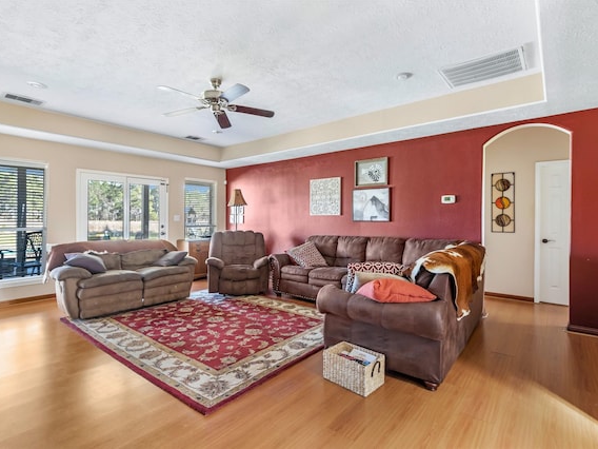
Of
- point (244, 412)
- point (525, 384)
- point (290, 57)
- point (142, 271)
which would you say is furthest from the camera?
point (142, 271)

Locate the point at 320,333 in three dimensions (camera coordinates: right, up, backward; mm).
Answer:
(229, -1167, -3491)

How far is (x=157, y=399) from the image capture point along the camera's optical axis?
86.8 inches

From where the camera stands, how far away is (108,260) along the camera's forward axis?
15.0 ft

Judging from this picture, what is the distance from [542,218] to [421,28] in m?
3.75

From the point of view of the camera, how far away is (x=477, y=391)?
235 cm

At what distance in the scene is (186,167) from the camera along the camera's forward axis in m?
6.81

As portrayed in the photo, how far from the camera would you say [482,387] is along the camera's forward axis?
94.6 inches

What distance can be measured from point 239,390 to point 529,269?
15.3 feet

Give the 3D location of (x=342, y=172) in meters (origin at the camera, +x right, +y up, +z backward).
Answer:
(0.75, 0.90, -5.65)

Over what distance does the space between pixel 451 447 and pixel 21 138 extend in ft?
20.4

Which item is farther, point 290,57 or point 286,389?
point 290,57

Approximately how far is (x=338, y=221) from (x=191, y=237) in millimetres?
3276

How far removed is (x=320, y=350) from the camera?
3051mm

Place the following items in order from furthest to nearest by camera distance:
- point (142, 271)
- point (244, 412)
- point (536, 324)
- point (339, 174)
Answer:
point (339, 174) > point (142, 271) > point (536, 324) > point (244, 412)

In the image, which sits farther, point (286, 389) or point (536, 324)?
point (536, 324)

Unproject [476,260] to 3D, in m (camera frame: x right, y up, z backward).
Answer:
(1.73, -0.36, -3.20)

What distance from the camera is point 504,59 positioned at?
3039mm

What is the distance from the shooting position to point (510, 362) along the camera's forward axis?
2833 millimetres

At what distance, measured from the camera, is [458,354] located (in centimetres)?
293

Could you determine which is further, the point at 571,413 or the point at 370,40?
the point at 370,40

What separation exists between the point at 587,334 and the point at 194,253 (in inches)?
237

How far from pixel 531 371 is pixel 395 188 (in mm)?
3006
